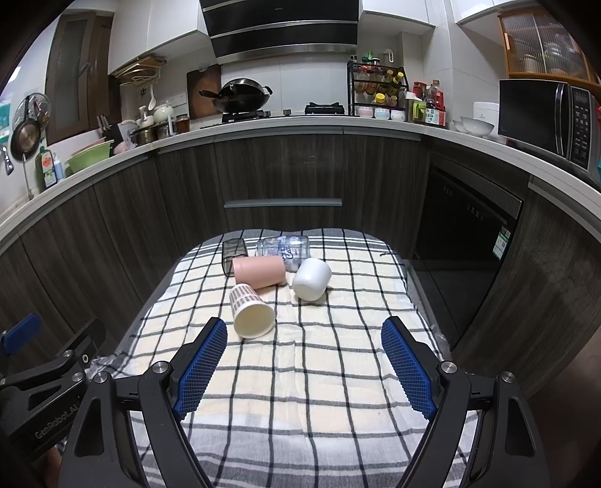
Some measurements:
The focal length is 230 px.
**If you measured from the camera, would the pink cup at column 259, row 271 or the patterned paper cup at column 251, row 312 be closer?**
The patterned paper cup.

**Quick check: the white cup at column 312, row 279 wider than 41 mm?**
Yes.

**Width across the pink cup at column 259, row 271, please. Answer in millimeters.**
Roughly 68 mm.

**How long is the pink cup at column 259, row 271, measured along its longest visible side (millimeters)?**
Roughly 108 mm.

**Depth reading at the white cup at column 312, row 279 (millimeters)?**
Roughly 428 mm.

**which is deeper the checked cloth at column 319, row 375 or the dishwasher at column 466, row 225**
The dishwasher.

